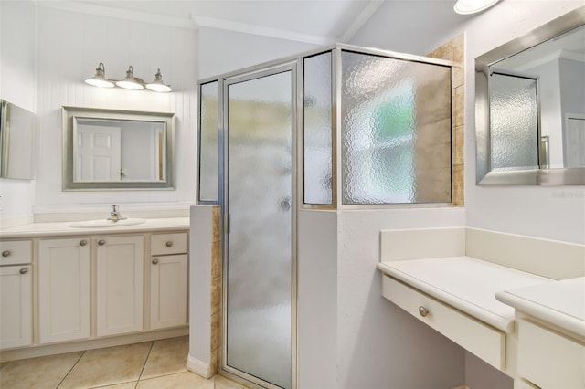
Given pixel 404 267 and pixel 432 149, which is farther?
pixel 432 149

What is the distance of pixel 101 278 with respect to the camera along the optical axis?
2012 millimetres

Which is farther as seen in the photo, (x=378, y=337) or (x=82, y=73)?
(x=82, y=73)

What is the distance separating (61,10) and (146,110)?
1.04 meters

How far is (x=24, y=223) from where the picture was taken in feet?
7.19

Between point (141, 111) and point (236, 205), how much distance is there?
1.57m

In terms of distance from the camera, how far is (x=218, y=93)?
1732 millimetres

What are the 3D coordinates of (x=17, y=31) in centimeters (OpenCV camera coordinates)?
(-213, -127, 212)

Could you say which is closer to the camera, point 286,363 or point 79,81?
point 286,363

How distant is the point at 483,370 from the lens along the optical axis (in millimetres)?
1418

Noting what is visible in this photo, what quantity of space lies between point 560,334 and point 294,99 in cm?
134

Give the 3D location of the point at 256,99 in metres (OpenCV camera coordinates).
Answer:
(-0.22, -0.56, 1.62)

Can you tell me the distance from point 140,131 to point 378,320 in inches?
98.6

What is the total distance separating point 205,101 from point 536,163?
1831 millimetres

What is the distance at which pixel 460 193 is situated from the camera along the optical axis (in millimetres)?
1551

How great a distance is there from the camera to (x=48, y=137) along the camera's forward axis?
236cm

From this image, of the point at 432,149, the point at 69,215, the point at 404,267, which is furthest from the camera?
the point at 69,215

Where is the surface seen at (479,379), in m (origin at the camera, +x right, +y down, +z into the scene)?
(0.99, 0.98, 1.45)

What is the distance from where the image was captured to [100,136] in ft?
8.03

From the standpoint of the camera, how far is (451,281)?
1112 millimetres

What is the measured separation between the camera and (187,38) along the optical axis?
8.61ft

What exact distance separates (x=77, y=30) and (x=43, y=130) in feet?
3.02

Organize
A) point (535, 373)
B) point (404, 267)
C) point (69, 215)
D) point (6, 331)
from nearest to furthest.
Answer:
1. point (535, 373)
2. point (404, 267)
3. point (6, 331)
4. point (69, 215)
